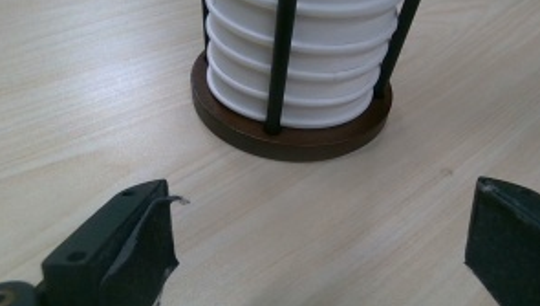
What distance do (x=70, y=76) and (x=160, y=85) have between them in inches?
1.91

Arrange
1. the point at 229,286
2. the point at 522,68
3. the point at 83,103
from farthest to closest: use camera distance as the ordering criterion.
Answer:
the point at 522,68, the point at 83,103, the point at 229,286

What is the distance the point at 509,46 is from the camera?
0.29 metres

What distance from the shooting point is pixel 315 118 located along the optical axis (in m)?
0.18

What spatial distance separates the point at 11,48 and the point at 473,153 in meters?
0.26

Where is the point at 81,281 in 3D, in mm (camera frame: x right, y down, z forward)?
(-30, 20, 62)

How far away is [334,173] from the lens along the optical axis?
7.13 inches

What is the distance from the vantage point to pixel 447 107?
22.6 cm

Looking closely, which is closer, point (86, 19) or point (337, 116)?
point (337, 116)

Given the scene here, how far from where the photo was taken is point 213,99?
0.631 ft

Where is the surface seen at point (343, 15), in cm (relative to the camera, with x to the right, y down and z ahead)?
(2.6, -4.9, 14.4)

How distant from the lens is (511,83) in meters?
0.25

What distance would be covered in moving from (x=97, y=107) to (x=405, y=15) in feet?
0.50

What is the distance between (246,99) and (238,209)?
0.05 meters

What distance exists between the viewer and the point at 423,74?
0.25 metres

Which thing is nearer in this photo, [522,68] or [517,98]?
[517,98]

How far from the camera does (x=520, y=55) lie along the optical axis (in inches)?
10.91

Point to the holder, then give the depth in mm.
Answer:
(291, 134), 180 mm
